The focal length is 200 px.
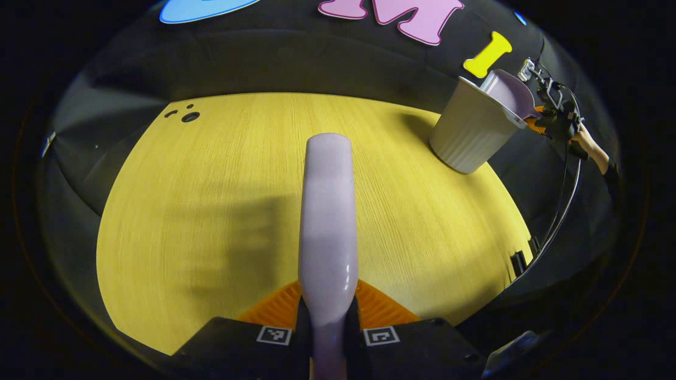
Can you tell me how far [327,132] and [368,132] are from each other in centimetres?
10.5

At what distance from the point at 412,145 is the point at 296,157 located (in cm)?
30.2

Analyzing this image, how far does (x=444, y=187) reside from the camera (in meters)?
0.403

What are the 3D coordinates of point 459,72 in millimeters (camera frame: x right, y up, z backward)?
(407, 434, -428)

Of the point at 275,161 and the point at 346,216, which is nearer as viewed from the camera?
the point at 346,216

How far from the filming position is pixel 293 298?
96mm

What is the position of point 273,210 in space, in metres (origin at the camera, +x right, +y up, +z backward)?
(-0.096, -0.035, -0.275)

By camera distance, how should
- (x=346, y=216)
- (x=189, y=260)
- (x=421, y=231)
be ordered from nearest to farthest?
(x=346, y=216)
(x=189, y=260)
(x=421, y=231)

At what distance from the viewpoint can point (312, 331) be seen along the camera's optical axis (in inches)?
3.21

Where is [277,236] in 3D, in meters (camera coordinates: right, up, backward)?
(-0.083, -0.073, -0.253)

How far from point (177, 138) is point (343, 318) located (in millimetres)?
482

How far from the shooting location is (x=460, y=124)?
0.379 metres

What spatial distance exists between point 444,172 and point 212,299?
549 mm

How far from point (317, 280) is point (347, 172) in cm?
8.1

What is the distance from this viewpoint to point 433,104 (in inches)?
23.49

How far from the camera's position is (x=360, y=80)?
1.619 feet

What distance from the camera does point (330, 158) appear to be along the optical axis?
133 millimetres

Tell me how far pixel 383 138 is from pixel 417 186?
16.5cm

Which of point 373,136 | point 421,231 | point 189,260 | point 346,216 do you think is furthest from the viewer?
point 373,136

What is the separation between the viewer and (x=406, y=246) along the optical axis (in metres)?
0.290

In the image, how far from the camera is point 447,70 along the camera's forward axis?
43.3 centimetres

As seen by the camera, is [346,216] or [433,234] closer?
[346,216]
